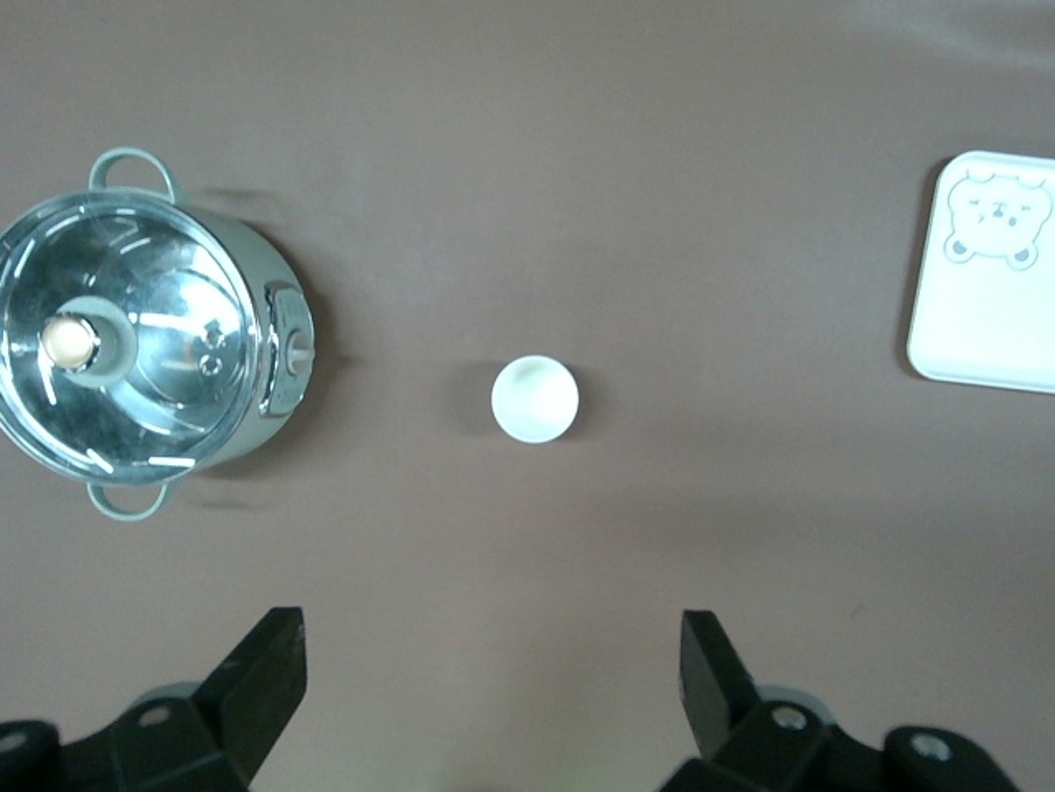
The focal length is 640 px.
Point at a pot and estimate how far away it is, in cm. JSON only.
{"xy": [159, 330], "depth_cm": 60.7}
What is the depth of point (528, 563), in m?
0.674
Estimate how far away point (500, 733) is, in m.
0.695
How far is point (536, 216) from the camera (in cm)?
63.4
